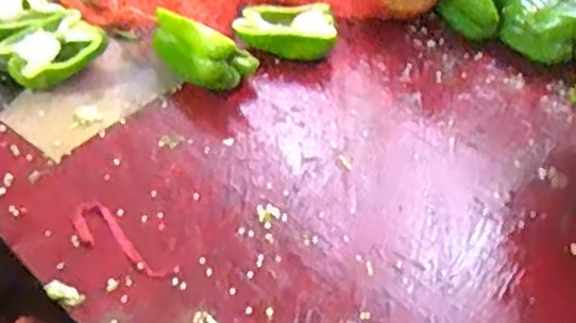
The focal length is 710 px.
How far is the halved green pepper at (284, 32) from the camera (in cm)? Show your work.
Edge pixels: (235, 34), (338, 31)
True span ≈ 11.3 cm
Apparent span = sqrt((338 - 235)^2 + (34 - 31)^2) = 103 px
Depth = focal length * true span / apparent span = 710 * 11.3 / 103 = 77.9 cm
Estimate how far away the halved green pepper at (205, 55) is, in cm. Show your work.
Edge pixels: (155, 21), (258, 68)
True span ≈ 11.7 cm
Apparent span = sqrt((258 - 155)^2 + (68 - 21)^2) = 113 px
Depth = focal length * true span / apparent span = 710 * 11.7 / 113 = 73.5 cm
